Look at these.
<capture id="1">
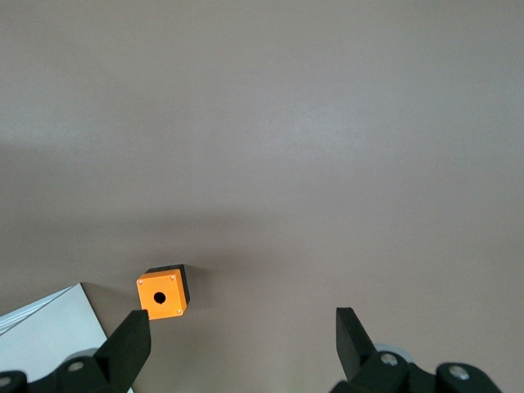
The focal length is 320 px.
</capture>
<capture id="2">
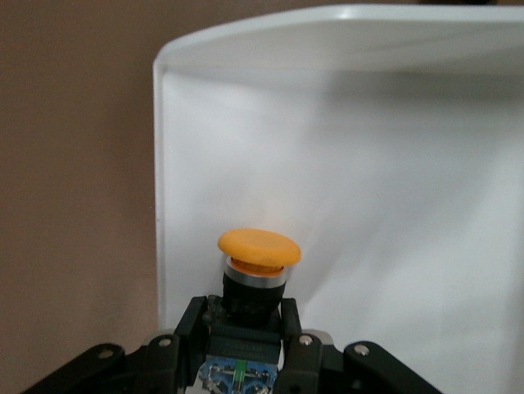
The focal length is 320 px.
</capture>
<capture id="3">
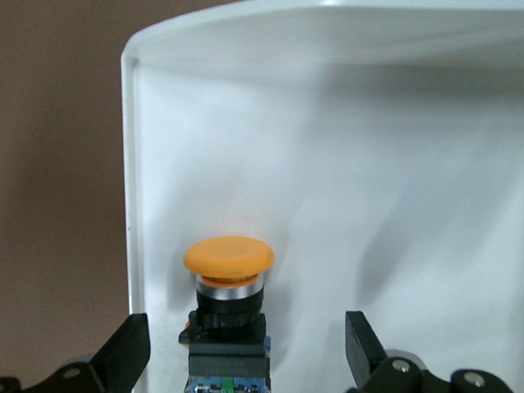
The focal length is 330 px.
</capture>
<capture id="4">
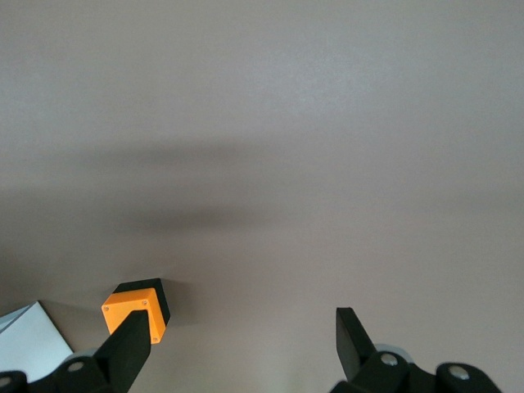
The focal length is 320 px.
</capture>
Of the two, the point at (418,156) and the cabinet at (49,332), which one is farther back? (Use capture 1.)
the point at (418,156)

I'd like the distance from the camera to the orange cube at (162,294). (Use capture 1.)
57.8 cm

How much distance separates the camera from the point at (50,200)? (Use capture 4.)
48.7 cm

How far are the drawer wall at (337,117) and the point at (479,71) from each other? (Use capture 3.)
8.0 cm

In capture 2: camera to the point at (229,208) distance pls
18.0 cm

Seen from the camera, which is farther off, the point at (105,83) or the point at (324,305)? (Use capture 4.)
the point at (324,305)

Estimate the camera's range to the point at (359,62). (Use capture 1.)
57.8 cm

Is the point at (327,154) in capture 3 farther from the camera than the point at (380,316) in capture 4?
no

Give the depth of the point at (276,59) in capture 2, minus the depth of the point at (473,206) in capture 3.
-4.2 cm

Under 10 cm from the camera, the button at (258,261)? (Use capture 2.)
no

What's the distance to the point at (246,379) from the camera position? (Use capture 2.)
14.9 cm

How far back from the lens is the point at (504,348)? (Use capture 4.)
57.3 cm

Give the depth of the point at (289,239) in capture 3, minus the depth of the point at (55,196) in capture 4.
-29.3 cm

